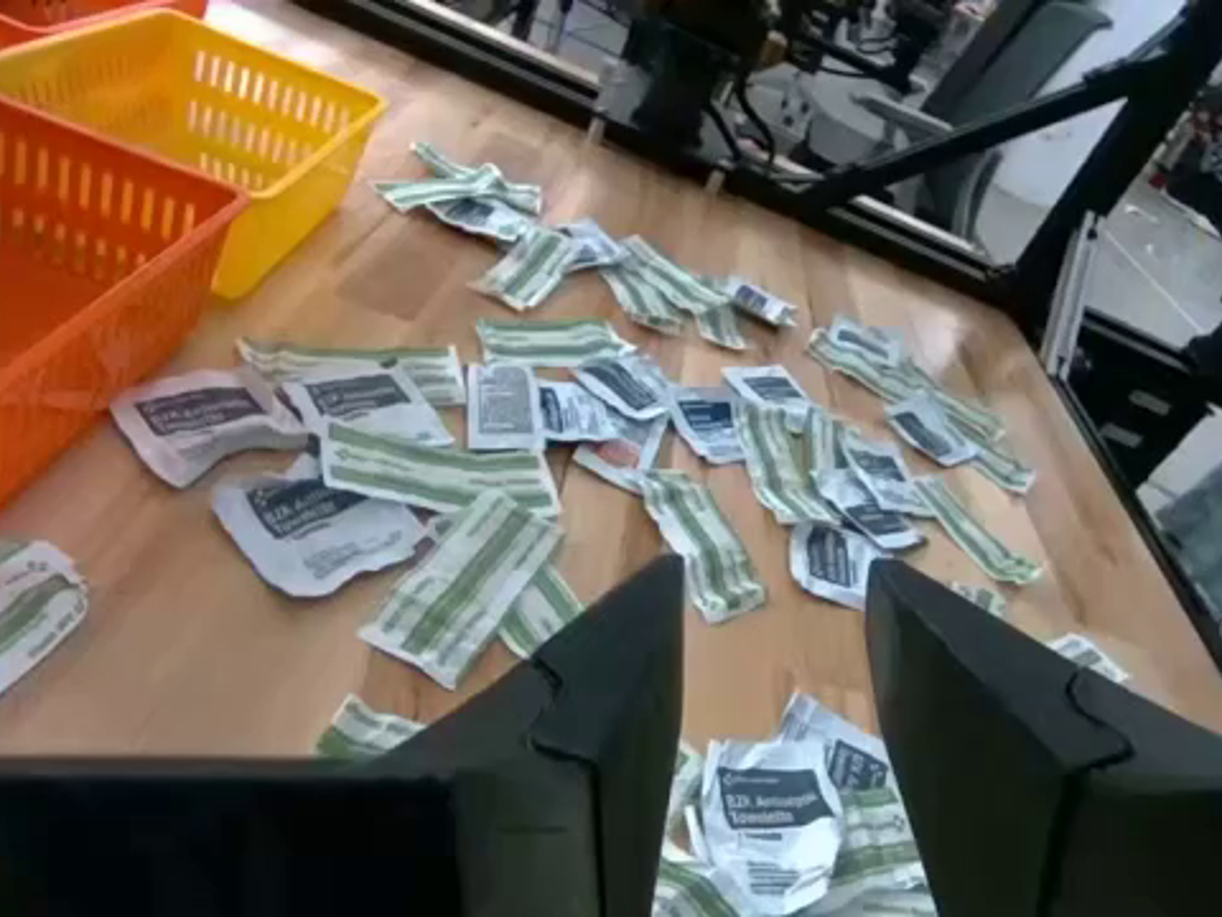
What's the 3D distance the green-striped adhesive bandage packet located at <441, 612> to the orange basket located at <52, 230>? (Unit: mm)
215 mm
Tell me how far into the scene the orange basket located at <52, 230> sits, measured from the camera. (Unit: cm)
31 cm
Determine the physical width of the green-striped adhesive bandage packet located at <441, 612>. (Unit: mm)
34 mm
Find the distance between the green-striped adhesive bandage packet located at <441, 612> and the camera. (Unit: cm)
27 cm
